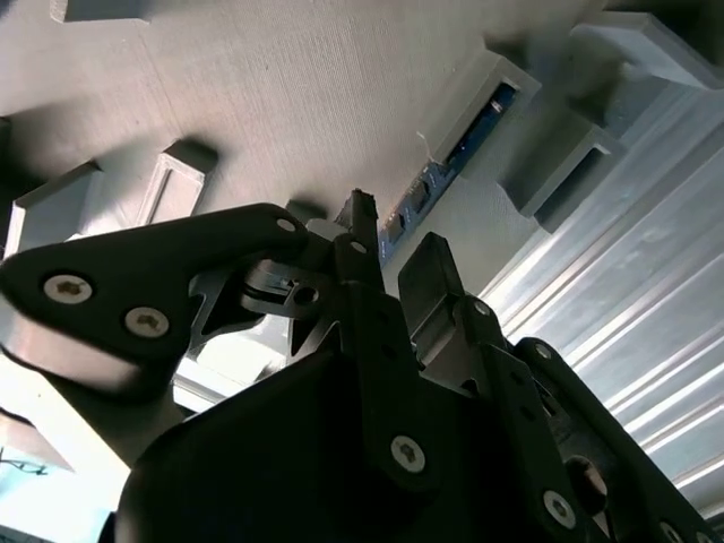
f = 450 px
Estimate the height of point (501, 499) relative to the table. 0.121 metres.
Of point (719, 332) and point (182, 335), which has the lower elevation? Point (719, 332).
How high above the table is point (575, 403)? 0.089 metres.
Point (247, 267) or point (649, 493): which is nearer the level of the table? Point (247, 267).
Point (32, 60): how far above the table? 0.000 metres.
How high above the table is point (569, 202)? 0.026 metres.
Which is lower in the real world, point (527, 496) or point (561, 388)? Point (561, 388).
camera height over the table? 0.163 metres.
